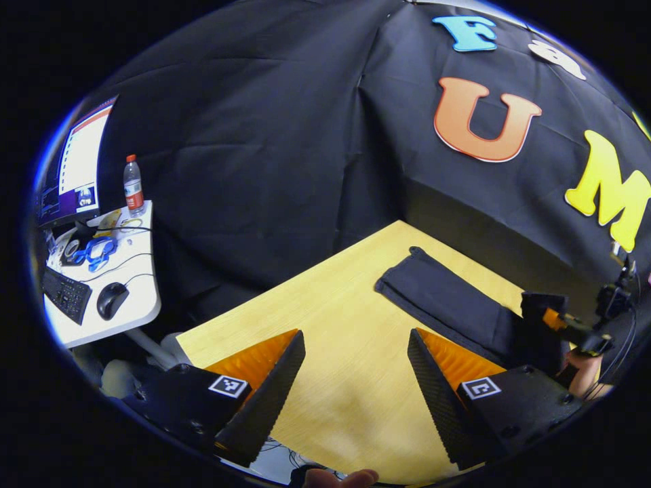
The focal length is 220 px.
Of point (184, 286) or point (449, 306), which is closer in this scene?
point (449, 306)

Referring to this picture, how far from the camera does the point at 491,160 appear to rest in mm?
447

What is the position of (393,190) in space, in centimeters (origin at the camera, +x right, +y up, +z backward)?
(24.2, 22.2, -73.8)

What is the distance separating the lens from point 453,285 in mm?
470

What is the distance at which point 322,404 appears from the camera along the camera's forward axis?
0.22m

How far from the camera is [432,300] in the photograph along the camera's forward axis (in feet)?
1.37

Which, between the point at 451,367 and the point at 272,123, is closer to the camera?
the point at 451,367

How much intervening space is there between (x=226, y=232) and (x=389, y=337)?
637 millimetres

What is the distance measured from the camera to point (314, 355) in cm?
29.9

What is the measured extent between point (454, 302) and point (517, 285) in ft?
1.14

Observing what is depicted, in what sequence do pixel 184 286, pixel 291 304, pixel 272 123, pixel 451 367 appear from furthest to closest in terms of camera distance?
pixel 184 286, pixel 272 123, pixel 291 304, pixel 451 367

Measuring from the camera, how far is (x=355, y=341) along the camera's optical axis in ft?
1.08

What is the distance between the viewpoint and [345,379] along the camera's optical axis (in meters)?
0.27

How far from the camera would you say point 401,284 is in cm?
45.0

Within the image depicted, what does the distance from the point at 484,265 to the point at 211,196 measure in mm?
939

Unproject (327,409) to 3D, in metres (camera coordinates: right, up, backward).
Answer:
(-0.011, -0.257, -0.218)

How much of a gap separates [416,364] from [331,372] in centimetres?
21.4
